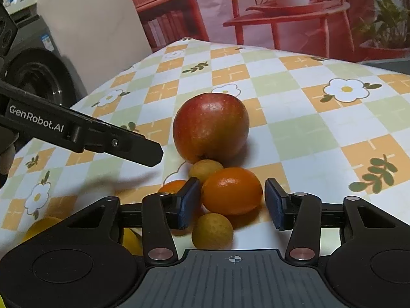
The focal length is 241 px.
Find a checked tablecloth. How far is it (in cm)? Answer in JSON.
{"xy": [323, 127], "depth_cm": 22.8}
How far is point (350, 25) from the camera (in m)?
0.812
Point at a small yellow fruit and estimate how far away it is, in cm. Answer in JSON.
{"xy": [205, 170], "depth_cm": 18.1}
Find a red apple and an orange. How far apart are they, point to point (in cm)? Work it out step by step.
Red apple: at (210, 127), depth ≈ 18.7 cm
Orange: at (232, 191), depth ≈ 15.5 cm
Offset in the image plane ≈ 4.5 cm
Depth offset = 18.7 - 15.5 = 3.2 cm
Distance = sqrt(offset in the image plane^2 + depth offset^2) = sqrt(4.5^2 + 3.2^2) = 5.5 cm
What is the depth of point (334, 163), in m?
0.189
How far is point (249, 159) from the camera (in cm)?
21.8
